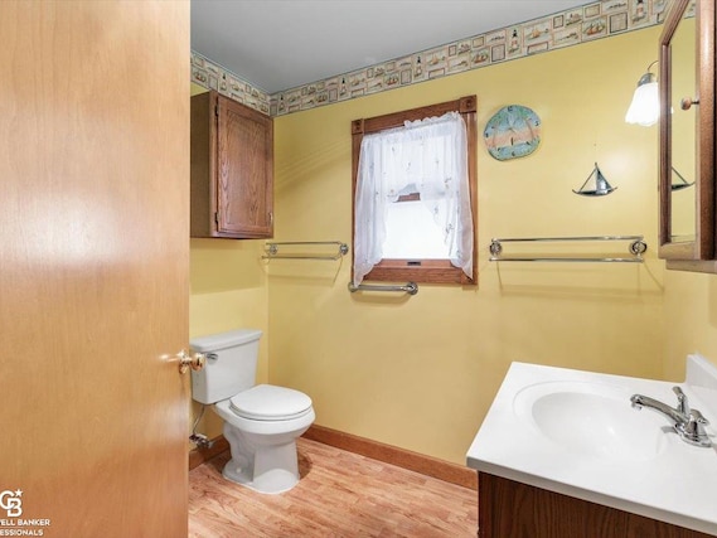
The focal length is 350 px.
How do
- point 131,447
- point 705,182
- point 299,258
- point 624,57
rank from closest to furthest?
point 705,182 → point 131,447 → point 624,57 → point 299,258

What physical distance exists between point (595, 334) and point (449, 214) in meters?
0.93

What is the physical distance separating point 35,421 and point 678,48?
1724mm

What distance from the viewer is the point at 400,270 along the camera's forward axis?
2141 millimetres

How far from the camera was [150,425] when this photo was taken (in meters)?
0.95

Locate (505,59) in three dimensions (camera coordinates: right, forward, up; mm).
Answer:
(778, 1837, 1099)

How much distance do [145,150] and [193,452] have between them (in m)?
1.91

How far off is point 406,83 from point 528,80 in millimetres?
686

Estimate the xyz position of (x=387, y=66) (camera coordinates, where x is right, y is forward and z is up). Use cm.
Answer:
(18, 217, 124)

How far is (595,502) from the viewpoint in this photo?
0.64 m

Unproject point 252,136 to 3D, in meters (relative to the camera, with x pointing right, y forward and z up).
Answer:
(-0.65, 2.22, 0.82)

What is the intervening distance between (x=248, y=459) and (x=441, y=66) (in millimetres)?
2514

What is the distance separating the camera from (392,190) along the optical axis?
84.1 inches

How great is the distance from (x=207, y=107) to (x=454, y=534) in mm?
2498

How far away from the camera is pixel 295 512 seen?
1769 mm

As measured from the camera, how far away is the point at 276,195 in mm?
2603

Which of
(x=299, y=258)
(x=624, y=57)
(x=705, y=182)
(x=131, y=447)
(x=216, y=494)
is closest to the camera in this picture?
(x=705, y=182)

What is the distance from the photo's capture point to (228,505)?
1826mm

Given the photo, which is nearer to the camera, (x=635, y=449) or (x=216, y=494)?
(x=635, y=449)

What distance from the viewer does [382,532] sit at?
5.35 feet

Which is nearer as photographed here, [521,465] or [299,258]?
[521,465]

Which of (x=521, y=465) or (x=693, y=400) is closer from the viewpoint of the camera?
(x=521, y=465)

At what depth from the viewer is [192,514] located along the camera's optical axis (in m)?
1.76
